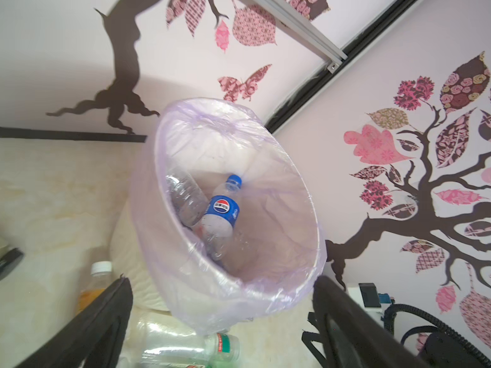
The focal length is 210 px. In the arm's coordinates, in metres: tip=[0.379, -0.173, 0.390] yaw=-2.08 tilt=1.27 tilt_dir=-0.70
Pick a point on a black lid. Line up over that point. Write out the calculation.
Black lid: pixel (9, 260)
Going straight down, the gripper lands at: (96, 354)
Error right in the picture: about -0.152 m
Error up in the picture: about 0.088 m
Picture right, in the arm's axes = (cos(yaw), sin(yaw)) = (cos(-2.08), sin(-2.08)) = (-0.487, -0.873)
Picture up, in the arm's axes = (-sin(yaw), cos(yaw)) = (0.873, -0.487)
Move = error right * picture right + error up * picture up = -0.152 * (-0.487, -0.873) + 0.088 * (0.873, -0.487) = (0.151, 0.090) m
New position = tip + move = (0.379, -0.173) + (0.151, 0.090) = (0.530, -0.083) m
Distance to move = sqrt(0.151^2 + 0.090^2) = 0.176 m
Lined up already (within 0.02 m)? 0.176 >= 0.02, so no
